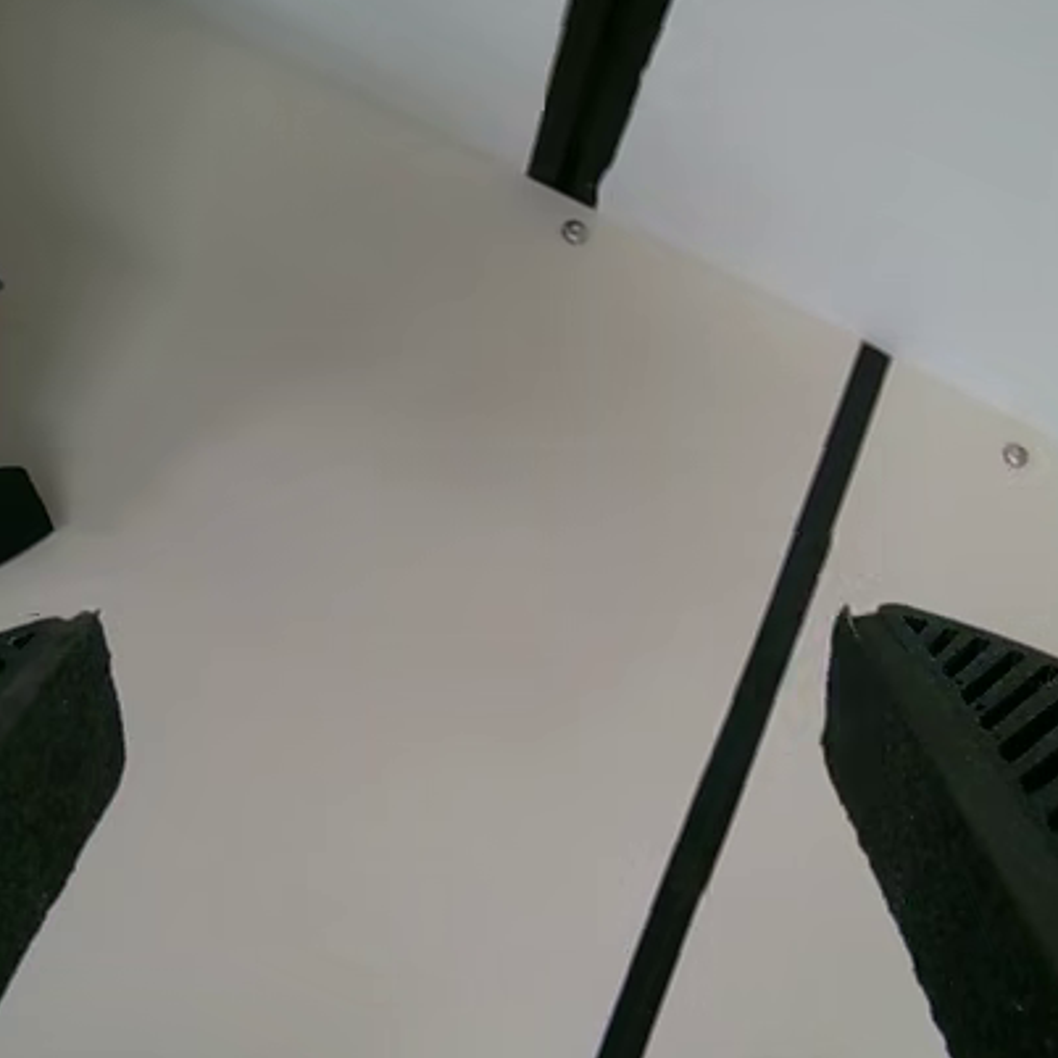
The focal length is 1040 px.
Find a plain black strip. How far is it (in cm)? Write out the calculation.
Location: (564, 151)
Edge pixels: (559, 44), (640, 75)
Apparent span = √((640 - 559)² + (75 - 44)²) = 87 px
Real span ≈ 3.9 cm
Distance from the camera = focal length × real span / apparent span = 1040 × 3.9 / 87 = 46.6 cm
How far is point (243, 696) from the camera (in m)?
0.429
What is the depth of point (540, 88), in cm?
48.0
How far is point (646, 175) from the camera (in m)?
0.502
